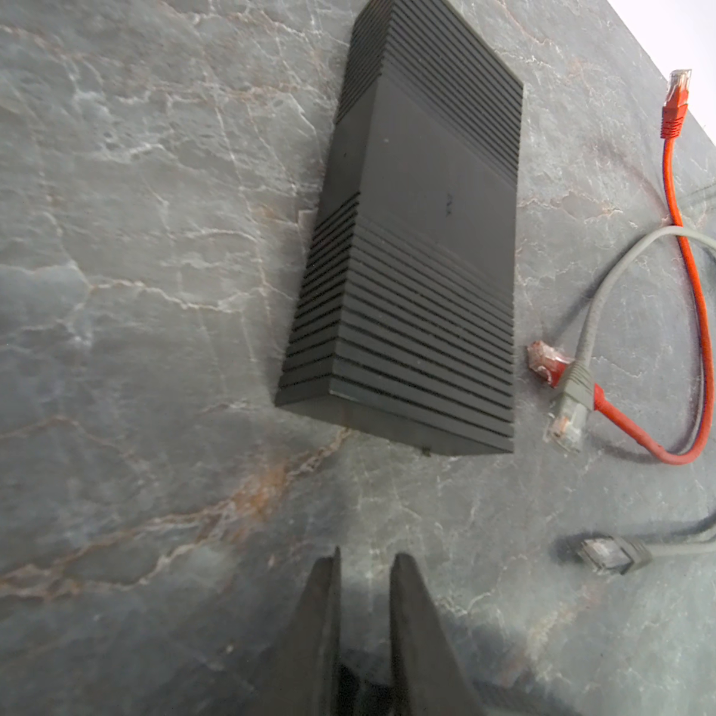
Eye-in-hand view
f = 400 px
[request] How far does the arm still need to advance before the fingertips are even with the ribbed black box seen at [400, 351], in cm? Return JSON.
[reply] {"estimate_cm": 2.9}
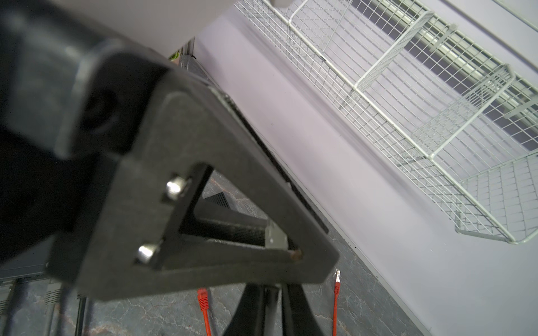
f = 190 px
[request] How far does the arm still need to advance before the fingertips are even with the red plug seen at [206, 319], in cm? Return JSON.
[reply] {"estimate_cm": 9.3}
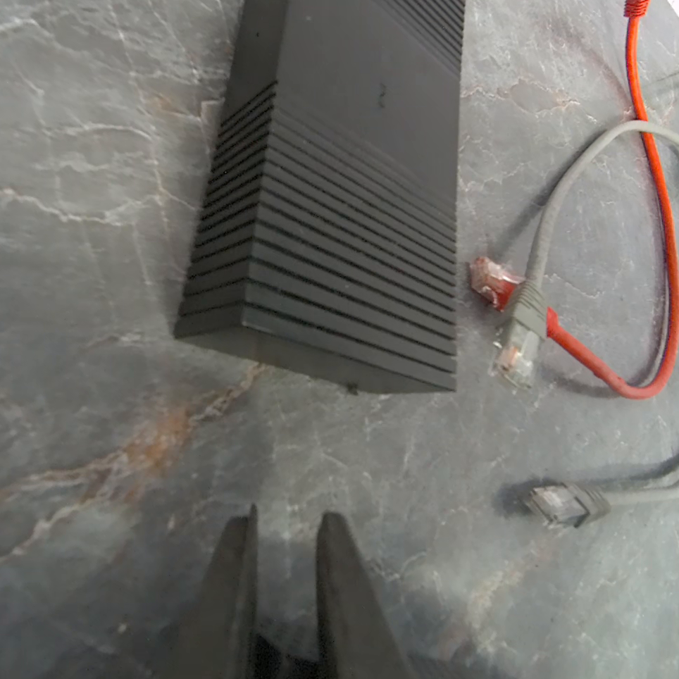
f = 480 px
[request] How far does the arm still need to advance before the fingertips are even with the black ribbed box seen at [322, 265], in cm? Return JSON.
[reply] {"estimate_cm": 2.8}
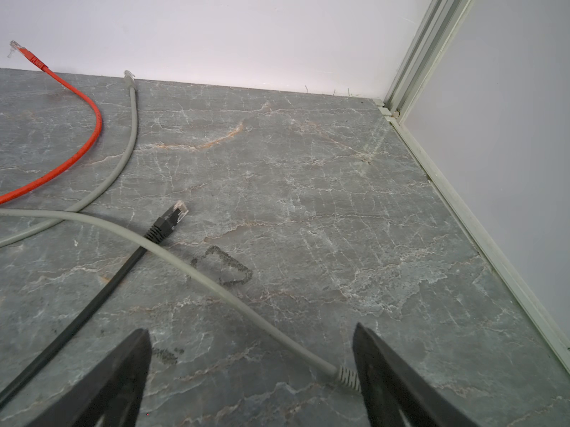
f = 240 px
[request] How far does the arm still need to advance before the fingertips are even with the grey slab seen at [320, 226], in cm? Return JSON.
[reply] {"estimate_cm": 12.8}
